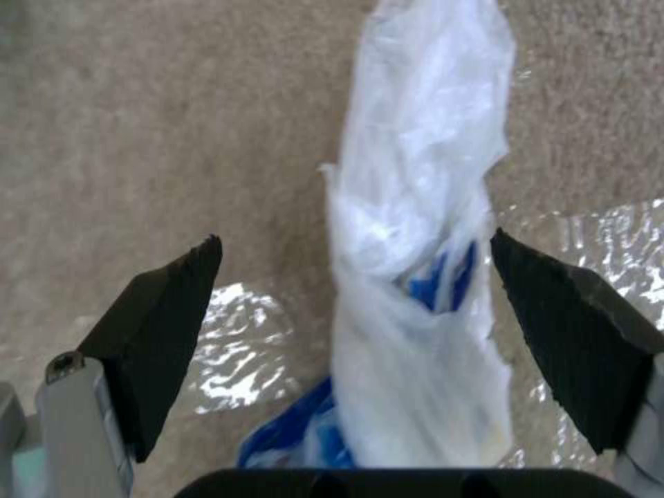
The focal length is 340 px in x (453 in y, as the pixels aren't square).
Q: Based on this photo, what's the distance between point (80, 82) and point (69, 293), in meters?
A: approx. 0.075 m
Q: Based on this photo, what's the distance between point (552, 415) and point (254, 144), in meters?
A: approx. 0.162 m
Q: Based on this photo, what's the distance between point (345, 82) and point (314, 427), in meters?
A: approx. 0.112 m
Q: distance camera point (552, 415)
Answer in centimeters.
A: approx. 14.9 cm
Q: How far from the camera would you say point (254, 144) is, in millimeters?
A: approx. 155 mm
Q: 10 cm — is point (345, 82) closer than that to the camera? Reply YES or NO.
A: NO
